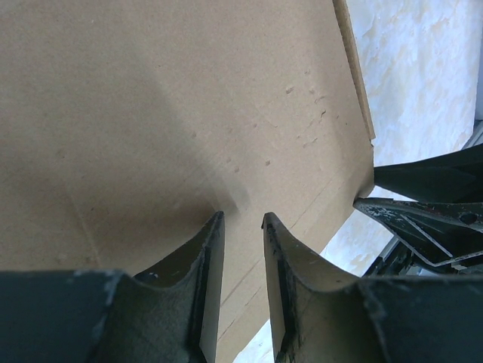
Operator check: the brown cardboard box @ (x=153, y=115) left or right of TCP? Left.
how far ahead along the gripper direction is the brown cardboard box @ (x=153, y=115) 0.5 inches.
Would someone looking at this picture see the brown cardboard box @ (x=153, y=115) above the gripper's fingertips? Yes.
